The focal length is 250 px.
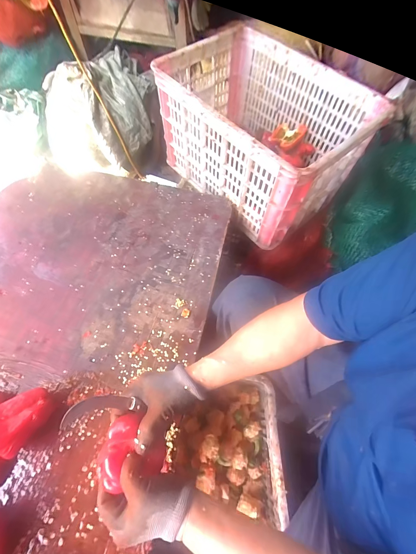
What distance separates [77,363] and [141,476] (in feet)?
0.91

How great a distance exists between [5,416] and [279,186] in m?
0.65

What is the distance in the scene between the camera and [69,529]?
39.2 centimetres

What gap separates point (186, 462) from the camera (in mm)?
515

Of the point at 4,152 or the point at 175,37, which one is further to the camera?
the point at 4,152

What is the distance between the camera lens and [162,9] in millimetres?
807

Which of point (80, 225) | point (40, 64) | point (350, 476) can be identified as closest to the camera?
point (350, 476)

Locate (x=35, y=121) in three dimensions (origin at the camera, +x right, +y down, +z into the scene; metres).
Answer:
(-0.694, -0.627, 1.009)

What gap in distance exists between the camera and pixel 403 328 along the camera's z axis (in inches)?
9.93

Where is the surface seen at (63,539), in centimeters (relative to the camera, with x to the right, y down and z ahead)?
(-22.2, 40.6, 38.6)

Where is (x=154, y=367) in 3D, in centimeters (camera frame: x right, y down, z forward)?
(-10.9, 18.4, 50.6)

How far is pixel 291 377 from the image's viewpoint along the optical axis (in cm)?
44.5

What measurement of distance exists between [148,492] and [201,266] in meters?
0.42

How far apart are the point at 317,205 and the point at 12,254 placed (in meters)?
0.83

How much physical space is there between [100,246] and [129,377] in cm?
33.0

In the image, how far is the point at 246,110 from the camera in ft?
2.98

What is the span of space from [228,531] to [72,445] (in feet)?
0.99

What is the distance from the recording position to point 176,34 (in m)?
0.85

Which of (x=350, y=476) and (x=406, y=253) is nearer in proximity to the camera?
(x=406, y=253)

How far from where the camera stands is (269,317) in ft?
1.30

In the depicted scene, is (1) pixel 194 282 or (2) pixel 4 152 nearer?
(1) pixel 194 282

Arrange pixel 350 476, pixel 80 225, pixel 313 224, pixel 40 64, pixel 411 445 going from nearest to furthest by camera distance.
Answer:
pixel 411 445 < pixel 350 476 < pixel 80 225 < pixel 313 224 < pixel 40 64

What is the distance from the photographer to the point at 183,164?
80.2cm
